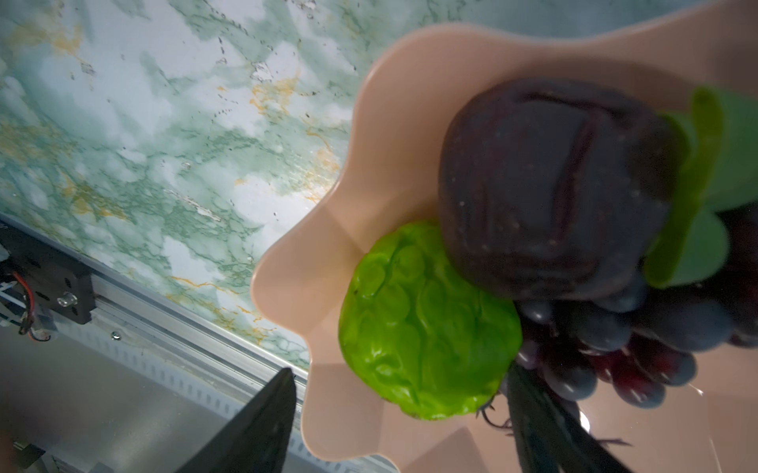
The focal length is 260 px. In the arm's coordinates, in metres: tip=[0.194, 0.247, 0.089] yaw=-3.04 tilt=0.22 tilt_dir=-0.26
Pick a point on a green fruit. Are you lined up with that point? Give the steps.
Green fruit: pixel (430, 337)
Where the gripper would land: (397, 380)
Offset right in the picture ~ 0.011 m
Offset up in the picture ~ 0.018 m
Picture right, in the arm's axes = (cos(yaw), sin(yaw)) = (cos(-3.04), sin(-3.04)) = (-0.995, -0.101)
Picture up, in the arm's axes = (-sin(yaw), cos(yaw)) = (0.101, -0.995)
Move = offset right * picture right + offset up * picture up = 0.011 * (-0.995, -0.101) + 0.018 * (0.101, -0.995) = (-0.009, -0.019) m
New position = tip + move = (0.194, 0.247) + (-0.009, -0.019) = (0.185, 0.228) m
Length of the move = sqrt((-0.009)**2 + (-0.019)**2) = 0.021 m
Lined up (within 0.02 m)? 0.021 >= 0.02, so no
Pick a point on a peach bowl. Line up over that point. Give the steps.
Peach bowl: pixel (685, 50)
Where the gripper would land: (397, 380)
Offset right in the picture ~ 0.069 m
Offset up in the picture ~ 0.096 m
Picture right, in the arm's axes = (cos(yaw), sin(yaw)) = (cos(-3.04), sin(-3.04)) = (-0.995, -0.101)
Picture up, in the arm's axes = (-sin(yaw), cos(yaw)) = (0.101, -0.995)
Move = offset right * picture right + offset up * picture up = 0.069 * (-0.995, -0.101) + 0.096 * (0.101, -0.995) = (-0.059, -0.102) m
New position = tip + move = (0.194, 0.247) + (-0.059, -0.102) = (0.135, 0.145) m
Length of the move = sqrt((-0.059)**2 + (-0.102)**2) = 0.118 m
Lined up to begin with (within 0.02 m)? 0.118 >= 0.02, so no
